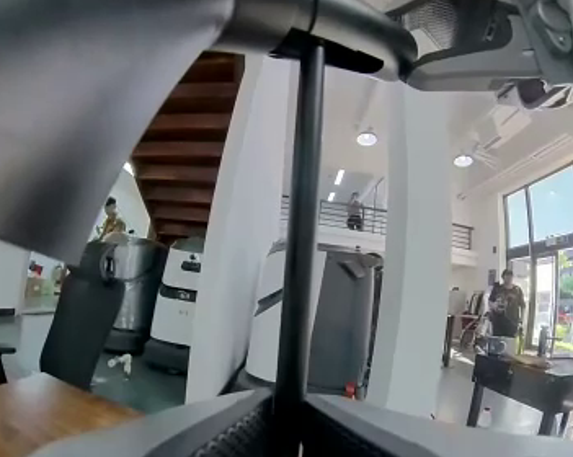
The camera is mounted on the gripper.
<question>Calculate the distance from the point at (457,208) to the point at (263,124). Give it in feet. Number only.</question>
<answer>26.3</answer>
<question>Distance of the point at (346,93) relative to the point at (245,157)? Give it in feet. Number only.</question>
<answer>17.7</answer>
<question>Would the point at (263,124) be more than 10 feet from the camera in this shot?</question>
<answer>no</answer>
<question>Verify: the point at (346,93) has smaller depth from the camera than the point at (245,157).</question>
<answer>no</answer>
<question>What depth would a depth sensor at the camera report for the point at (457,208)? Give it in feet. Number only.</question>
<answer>24.1</answer>
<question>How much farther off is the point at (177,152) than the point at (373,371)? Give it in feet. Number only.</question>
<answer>4.8</answer>
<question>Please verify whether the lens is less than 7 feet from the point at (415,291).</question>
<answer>yes</answer>
